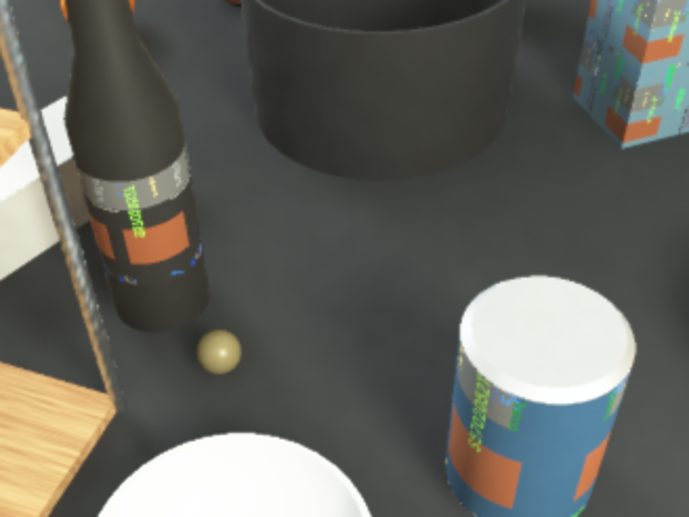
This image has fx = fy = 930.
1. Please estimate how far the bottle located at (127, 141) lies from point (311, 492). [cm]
19.6 cm
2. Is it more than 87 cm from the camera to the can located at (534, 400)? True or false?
false
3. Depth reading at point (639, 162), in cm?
67.1 cm
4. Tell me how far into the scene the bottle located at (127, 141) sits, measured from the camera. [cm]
46.4 cm
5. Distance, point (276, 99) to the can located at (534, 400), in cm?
34.3 cm
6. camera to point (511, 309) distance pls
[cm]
41.5 cm
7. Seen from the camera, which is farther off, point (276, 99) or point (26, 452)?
point (276, 99)
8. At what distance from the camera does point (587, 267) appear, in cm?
59.4 cm
